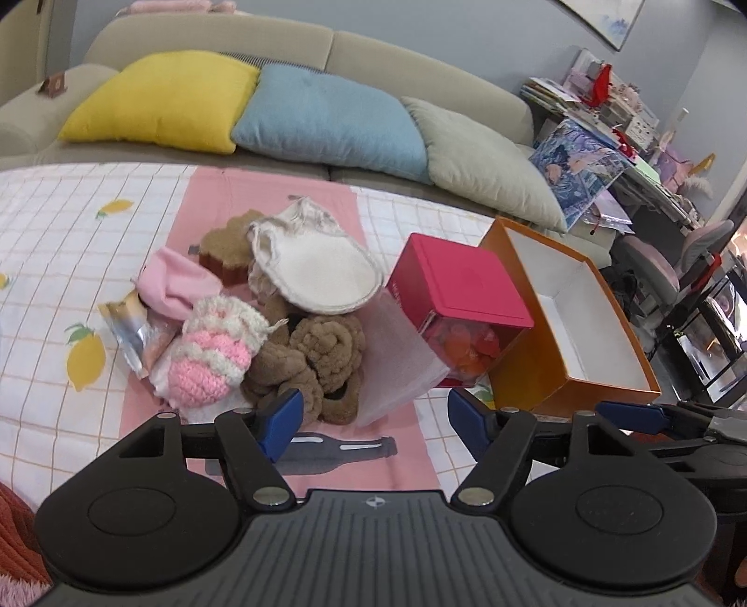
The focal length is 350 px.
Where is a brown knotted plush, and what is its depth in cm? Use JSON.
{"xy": [322, 360], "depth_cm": 29.4}
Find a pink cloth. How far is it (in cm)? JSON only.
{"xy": [175, 280], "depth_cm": 29.2}
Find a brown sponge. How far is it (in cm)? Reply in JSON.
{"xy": [229, 245], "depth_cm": 37.3}
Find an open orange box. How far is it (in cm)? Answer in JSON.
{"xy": [579, 327], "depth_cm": 52.5}
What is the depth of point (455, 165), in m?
0.691
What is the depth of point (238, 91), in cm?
59.7
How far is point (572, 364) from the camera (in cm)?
49.3
